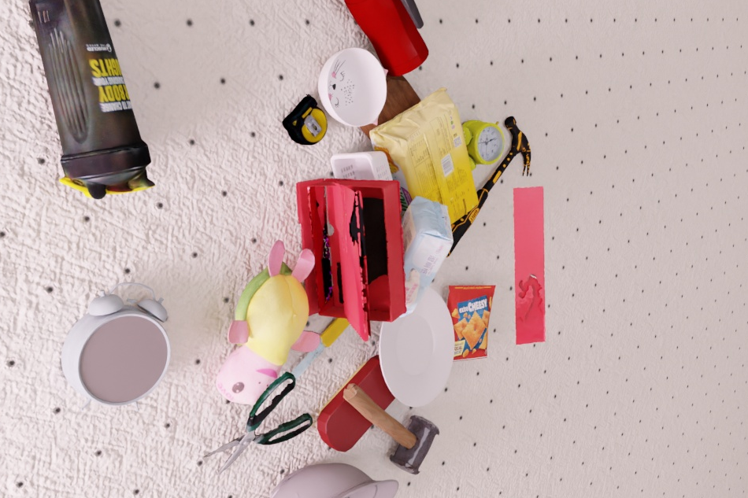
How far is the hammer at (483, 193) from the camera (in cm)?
135.3
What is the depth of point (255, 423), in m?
1.05
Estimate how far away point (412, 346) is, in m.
1.24
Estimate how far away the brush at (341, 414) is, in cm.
119.3
